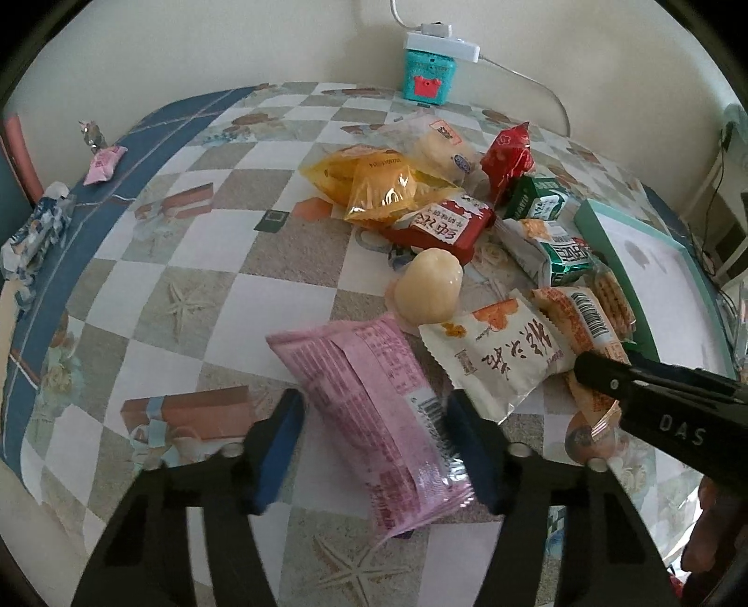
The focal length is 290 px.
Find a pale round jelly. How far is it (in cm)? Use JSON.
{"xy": [430, 290], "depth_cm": 14.3}
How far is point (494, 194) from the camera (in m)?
0.211
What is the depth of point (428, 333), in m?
0.147
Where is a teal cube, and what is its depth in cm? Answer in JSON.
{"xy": [428, 77], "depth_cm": 31.5}
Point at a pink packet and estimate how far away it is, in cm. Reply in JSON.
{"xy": [370, 397], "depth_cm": 10.2}
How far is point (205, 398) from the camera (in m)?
0.132
